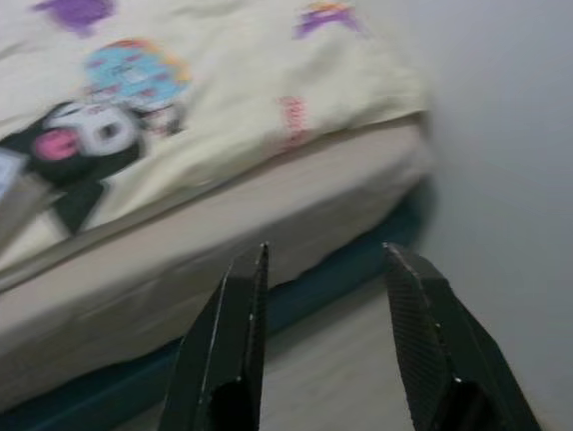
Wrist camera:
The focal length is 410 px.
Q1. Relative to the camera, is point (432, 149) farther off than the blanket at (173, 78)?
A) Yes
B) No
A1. A)

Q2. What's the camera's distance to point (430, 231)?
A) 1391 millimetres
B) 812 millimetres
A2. B)

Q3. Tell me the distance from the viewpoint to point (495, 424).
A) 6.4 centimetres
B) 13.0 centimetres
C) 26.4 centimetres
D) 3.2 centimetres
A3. A)

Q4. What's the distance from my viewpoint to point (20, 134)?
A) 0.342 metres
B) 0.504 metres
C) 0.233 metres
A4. B)

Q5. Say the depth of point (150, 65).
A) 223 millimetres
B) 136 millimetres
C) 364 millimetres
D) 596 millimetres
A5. D)

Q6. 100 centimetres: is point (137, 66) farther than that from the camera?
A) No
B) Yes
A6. A)

